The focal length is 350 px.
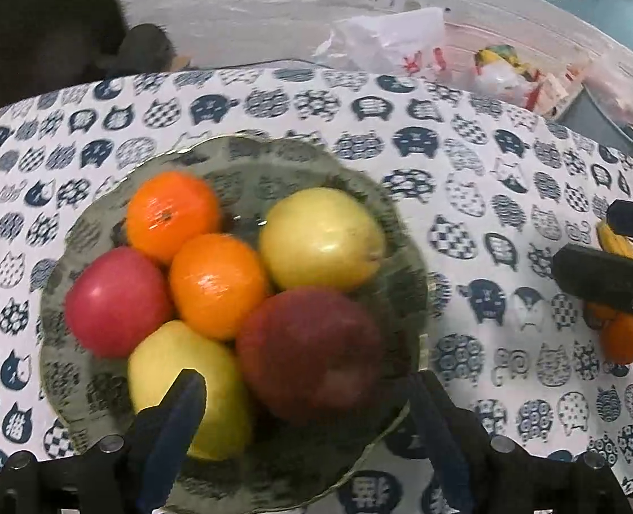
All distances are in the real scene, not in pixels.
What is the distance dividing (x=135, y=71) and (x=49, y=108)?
0.383 m

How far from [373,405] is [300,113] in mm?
252

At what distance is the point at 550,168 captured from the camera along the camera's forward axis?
0.309 m

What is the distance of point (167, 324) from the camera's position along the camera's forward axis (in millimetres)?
171

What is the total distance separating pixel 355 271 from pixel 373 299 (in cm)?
2.6

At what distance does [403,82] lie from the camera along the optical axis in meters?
0.312

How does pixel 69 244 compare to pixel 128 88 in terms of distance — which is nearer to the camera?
pixel 69 244

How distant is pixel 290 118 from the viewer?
0.979ft

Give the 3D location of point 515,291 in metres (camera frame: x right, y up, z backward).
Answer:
(0.157, -0.025, -0.239)

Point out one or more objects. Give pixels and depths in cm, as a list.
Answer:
- green plate (398, 292): 19.3 cm

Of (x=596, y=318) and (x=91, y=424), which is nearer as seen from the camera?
(x=91, y=424)

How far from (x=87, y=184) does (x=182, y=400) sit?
0.287 metres

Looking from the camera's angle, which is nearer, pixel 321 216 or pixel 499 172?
pixel 321 216

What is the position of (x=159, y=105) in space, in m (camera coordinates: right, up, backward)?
(-0.157, 0.157, -0.303)

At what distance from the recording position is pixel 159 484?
0.216ft

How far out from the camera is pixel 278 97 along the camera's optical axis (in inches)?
11.85

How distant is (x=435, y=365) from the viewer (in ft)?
0.652

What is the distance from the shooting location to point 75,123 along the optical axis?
0.297 meters
